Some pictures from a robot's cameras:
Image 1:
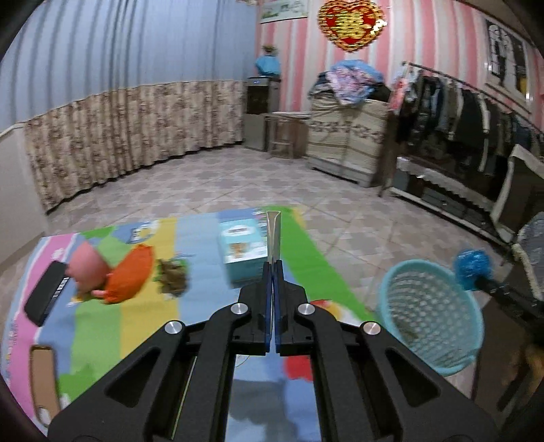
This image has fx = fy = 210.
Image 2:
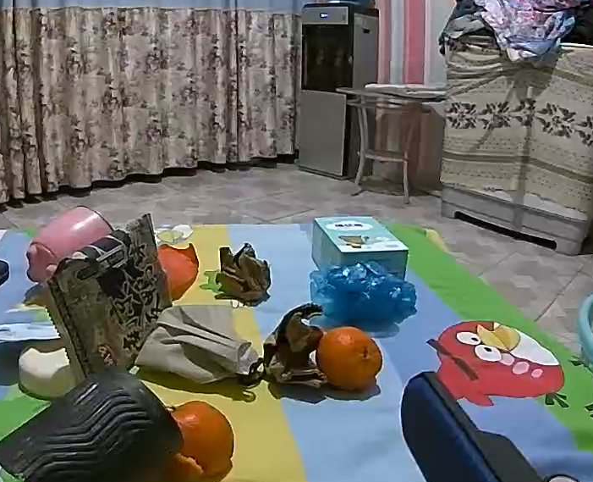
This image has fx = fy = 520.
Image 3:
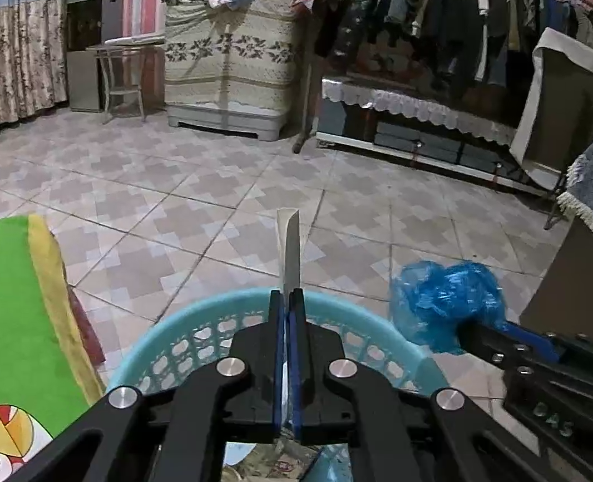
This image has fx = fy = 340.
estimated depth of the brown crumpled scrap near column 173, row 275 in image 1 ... 277 mm
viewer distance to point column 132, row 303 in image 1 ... 250 mm
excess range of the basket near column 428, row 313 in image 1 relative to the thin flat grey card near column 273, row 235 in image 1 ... 221 mm
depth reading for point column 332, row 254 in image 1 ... 1106 mm
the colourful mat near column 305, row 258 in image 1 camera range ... 377 mm
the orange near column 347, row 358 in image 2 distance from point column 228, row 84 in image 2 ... 2796 mm
